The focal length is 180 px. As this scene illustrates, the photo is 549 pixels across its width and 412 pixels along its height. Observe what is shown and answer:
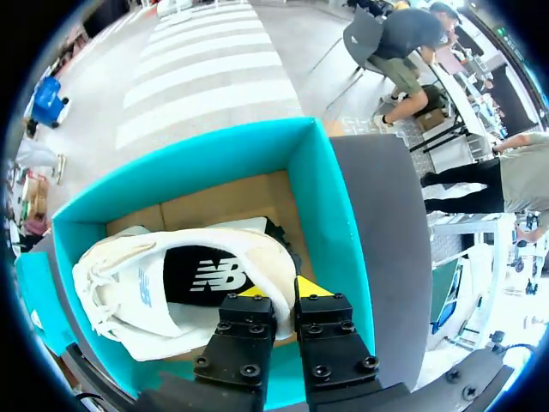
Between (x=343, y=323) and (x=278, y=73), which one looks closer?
(x=343, y=323)

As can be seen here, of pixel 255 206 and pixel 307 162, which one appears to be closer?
pixel 307 162

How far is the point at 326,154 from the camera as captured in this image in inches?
5.87

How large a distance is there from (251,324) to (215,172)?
17.7 cm

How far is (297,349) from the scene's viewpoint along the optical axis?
0.759 feet

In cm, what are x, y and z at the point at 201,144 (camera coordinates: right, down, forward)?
(-7.1, -5.5, 13.1)

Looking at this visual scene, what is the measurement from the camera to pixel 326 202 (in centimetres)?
17.6

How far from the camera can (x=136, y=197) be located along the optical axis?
174 mm

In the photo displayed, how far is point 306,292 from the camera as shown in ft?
0.298

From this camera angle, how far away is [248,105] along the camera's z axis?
1.105m

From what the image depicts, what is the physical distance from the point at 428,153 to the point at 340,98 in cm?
113.3

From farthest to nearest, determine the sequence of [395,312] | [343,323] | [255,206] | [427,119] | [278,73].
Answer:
[427,119] > [278,73] > [395,312] > [255,206] > [343,323]

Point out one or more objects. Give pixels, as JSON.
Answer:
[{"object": "shoe", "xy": [171, 283]}]

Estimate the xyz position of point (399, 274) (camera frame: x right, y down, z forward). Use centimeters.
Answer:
(23.8, 13.3, 31.1)

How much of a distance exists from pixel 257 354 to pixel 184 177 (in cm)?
19.0

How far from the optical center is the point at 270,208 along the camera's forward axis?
0.268m

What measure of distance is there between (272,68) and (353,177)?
1.467 metres

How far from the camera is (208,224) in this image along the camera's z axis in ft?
0.813
